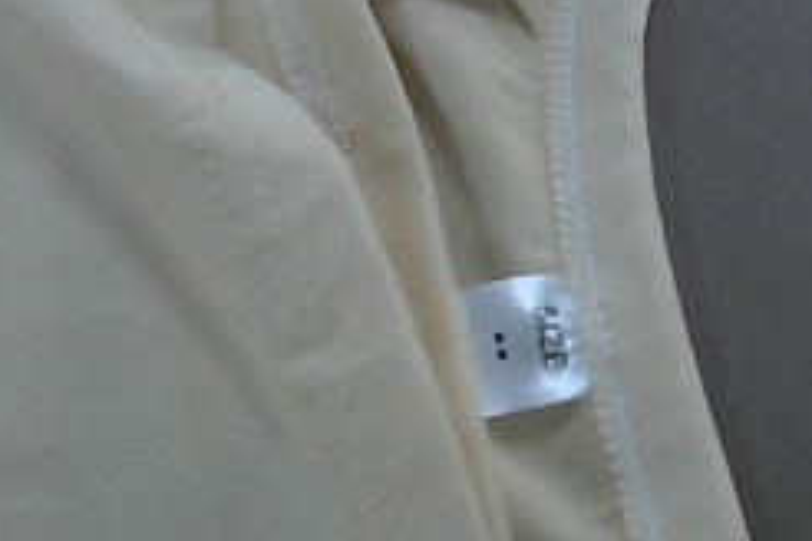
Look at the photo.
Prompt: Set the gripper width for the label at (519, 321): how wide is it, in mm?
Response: about 15 mm

